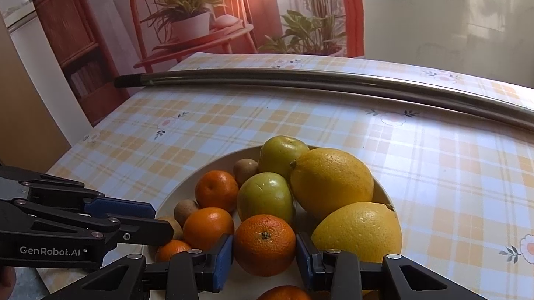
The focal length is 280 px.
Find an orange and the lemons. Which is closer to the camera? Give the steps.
Orange: at (265, 245), depth: about 12.9 cm
Lemons: at (331, 182), depth: about 17.9 cm
Depths: 12.9 < 17.9
Closer to the camera: orange
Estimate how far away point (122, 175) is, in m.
0.326
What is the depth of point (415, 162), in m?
0.244
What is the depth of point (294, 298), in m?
0.130
